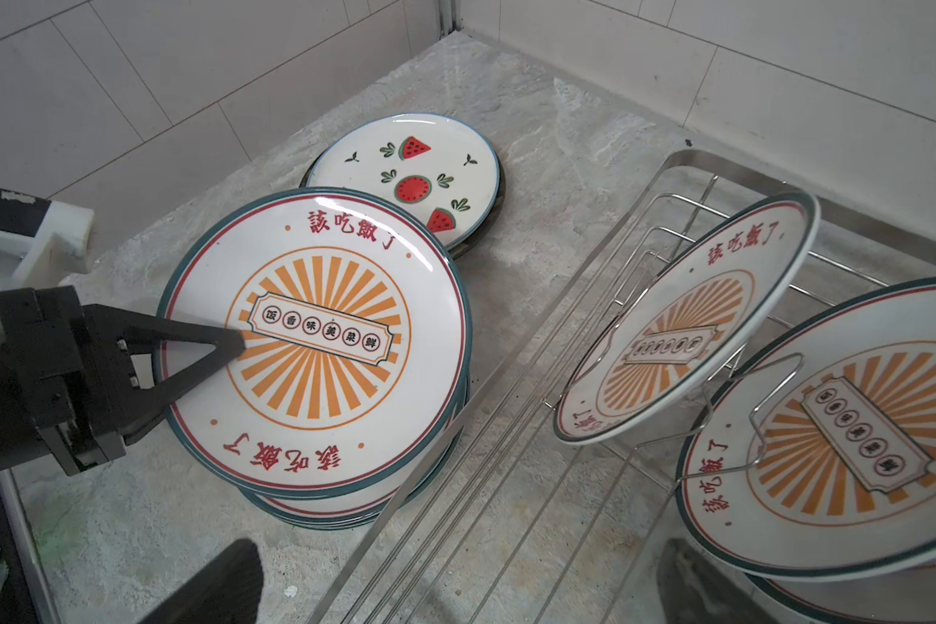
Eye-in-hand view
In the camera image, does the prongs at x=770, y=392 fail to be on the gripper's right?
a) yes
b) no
b)
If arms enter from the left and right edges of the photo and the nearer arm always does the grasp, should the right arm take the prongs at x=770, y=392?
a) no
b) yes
b)
